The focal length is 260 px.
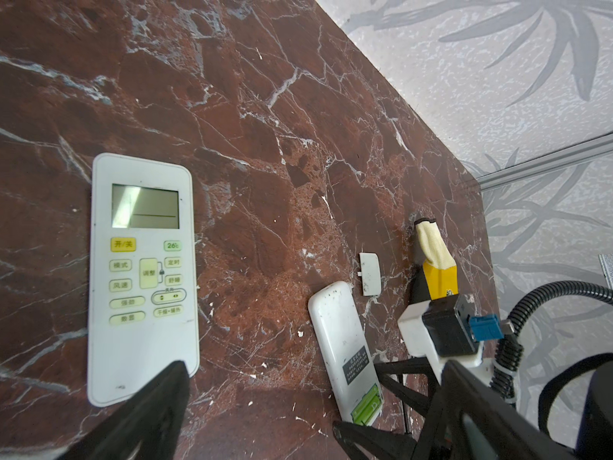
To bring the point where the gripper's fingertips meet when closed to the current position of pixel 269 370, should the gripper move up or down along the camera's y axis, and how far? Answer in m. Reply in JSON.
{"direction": "down", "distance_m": 0.057}

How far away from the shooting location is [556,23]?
398 mm

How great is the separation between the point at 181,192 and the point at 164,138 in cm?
4.7

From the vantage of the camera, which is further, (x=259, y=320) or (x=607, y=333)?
(x=607, y=333)

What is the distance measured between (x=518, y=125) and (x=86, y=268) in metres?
0.80

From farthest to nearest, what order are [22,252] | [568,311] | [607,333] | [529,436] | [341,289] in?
[568,311], [607,333], [341,289], [22,252], [529,436]

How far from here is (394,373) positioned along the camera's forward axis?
0.27 meters

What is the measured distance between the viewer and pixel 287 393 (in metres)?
0.22

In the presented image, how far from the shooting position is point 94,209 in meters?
0.15

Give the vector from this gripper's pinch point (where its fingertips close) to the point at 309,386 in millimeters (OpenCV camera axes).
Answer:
(1, 82, 140)

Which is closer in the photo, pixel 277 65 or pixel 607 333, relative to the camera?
pixel 277 65

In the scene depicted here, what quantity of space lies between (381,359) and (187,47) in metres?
0.36

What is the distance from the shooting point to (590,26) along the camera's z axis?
396mm

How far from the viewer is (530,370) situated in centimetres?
59.2

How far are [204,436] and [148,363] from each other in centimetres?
6.6

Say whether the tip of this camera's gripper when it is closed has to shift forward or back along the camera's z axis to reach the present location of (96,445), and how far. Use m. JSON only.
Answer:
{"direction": "back", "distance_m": 0.032}

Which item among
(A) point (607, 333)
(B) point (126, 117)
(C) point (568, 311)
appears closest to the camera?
(B) point (126, 117)

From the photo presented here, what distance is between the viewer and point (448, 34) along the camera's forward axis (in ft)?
1.41

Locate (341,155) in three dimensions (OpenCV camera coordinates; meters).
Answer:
(0.046, -0.090, 0.333)

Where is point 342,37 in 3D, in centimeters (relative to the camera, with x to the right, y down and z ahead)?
(5.7, -27.8, 39.6)

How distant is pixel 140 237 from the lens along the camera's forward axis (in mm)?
160

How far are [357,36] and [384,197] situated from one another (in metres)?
0.28

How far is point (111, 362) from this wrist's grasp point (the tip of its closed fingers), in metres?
0.12

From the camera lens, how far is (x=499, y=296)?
677mm

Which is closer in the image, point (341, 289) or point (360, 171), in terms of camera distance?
point (341, 289)

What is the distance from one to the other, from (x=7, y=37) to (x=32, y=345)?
162 millimetres

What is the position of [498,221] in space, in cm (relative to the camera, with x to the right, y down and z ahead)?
(55.3, -2.2, 72.2)
